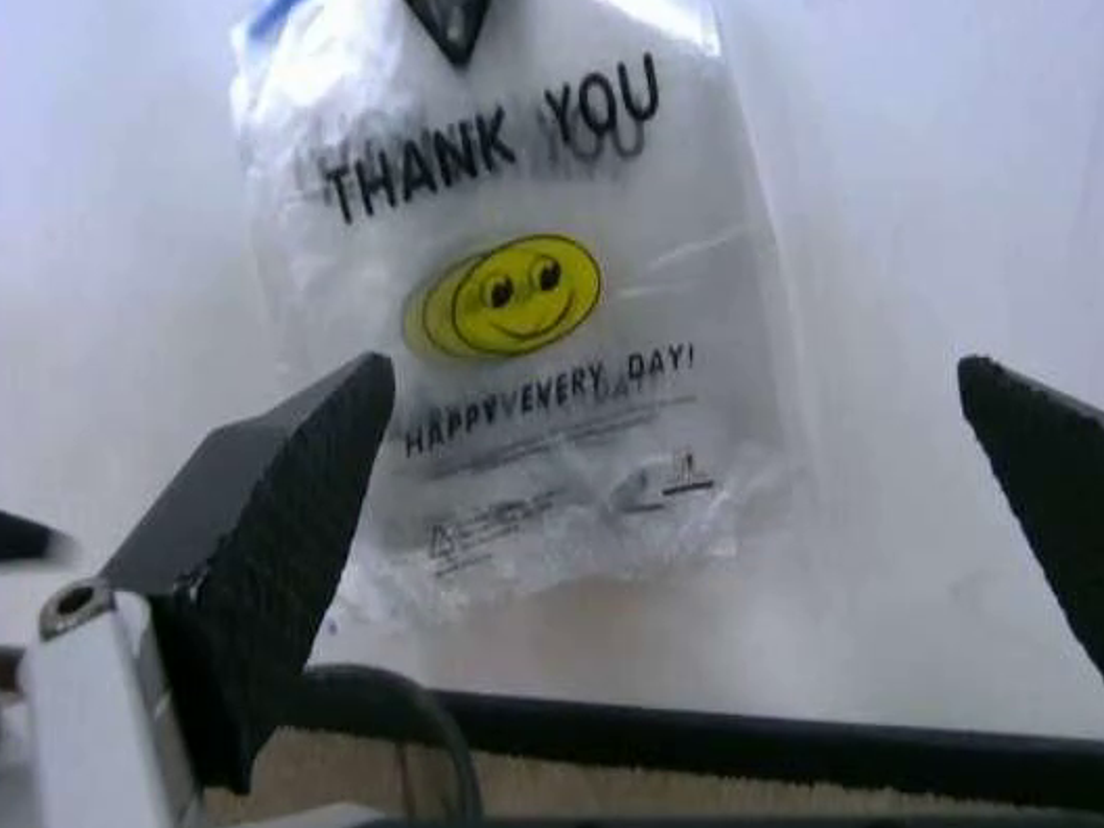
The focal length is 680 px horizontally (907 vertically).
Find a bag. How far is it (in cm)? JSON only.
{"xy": [498, 159], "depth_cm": 46.6}
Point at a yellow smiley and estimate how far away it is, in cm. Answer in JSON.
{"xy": [504, 304], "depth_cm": 48.4}
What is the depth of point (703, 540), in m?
0.501
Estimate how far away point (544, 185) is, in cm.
46.9
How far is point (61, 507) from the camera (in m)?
0.722
